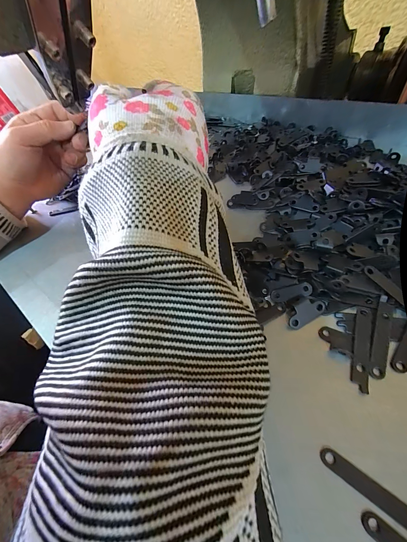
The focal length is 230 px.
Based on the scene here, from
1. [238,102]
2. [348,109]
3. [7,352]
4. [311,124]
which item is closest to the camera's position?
[348,109]

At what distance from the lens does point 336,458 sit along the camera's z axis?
120mm

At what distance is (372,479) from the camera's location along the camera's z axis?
0.113 meters

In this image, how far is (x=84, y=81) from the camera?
181mm

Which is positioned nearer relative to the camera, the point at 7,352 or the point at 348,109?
the point at 348,109

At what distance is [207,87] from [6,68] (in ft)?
1.219

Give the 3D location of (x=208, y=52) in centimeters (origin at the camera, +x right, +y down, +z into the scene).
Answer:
(0.8, -32.3, 34.4)

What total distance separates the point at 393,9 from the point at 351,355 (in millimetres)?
1082

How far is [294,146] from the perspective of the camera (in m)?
0.289

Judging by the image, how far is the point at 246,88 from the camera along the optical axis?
34.7 cm

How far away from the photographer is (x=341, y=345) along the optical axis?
0.152 metres

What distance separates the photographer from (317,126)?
31.1 centimetres

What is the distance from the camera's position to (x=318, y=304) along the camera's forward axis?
0.164m

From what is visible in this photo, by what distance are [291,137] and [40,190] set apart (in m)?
0.318

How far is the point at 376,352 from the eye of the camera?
0.145 metres

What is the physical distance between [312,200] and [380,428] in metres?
0.178

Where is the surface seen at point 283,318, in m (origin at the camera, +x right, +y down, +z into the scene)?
(0.058, 0.035, 0.170)

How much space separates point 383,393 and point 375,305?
0.056 m

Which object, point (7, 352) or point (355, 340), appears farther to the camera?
point (7, 352)

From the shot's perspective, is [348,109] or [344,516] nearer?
[344,516]

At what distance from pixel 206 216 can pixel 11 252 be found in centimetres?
28.2

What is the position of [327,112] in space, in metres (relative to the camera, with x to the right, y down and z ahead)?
(0.155, -0.199, 0.293)

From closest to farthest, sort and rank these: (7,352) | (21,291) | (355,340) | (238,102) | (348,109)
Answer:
1. (355,340)
2. (21,291)
3. (348,109)
4. (238,102)
5. (7,352)
